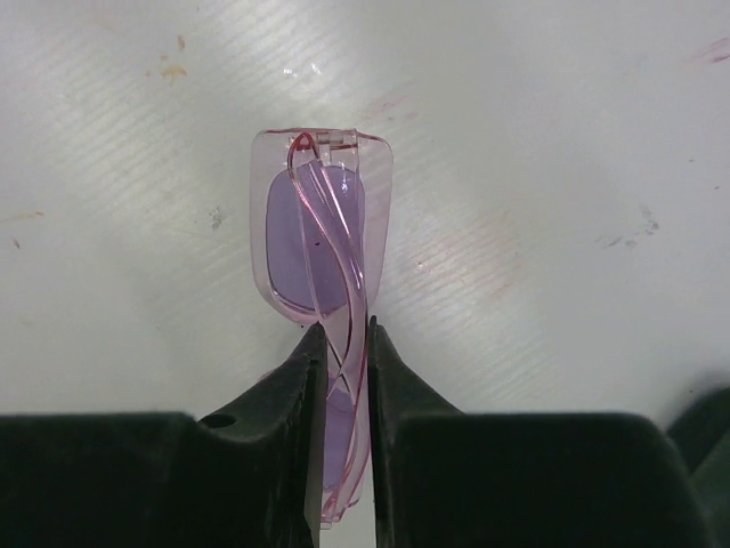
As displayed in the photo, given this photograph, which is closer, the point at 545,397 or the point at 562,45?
the point at 562,45

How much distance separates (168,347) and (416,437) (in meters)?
0.183

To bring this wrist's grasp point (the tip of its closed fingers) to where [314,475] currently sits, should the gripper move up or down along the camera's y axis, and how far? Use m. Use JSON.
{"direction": "down", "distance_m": 0.023}

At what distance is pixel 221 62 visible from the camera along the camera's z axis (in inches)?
7.02

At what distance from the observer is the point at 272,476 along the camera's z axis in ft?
0.182

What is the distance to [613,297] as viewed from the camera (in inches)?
7.98

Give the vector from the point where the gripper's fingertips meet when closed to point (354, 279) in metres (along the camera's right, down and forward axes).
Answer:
(0.000, -0.019, 0.031)

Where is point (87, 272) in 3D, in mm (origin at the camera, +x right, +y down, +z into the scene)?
(-118, -2, 187)

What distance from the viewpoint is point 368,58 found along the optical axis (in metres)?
0.182

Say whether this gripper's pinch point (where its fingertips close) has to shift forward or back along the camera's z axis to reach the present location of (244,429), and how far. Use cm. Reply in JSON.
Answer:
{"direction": "back", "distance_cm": 8.1}

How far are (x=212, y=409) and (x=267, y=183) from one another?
0.102m

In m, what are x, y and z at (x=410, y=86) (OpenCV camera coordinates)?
(0.017, -0.079, 0.184)

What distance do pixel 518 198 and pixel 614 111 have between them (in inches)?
2.18

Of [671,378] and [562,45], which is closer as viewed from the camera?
[562,45]

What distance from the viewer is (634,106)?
19.1 cm

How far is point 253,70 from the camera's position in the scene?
0.589 ft

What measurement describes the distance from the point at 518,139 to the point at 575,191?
3.4cm

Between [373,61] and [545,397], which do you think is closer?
[373,61]

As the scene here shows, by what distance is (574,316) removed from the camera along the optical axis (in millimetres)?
203

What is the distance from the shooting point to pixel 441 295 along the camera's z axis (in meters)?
0.197

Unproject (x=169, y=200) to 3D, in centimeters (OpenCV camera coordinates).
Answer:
(-8.2, -3.1, 18.5)

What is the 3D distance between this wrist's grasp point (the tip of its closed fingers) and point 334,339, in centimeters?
3.8

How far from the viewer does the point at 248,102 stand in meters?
0.181

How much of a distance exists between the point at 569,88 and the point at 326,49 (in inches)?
4.07

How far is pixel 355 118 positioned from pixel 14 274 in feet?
0.513
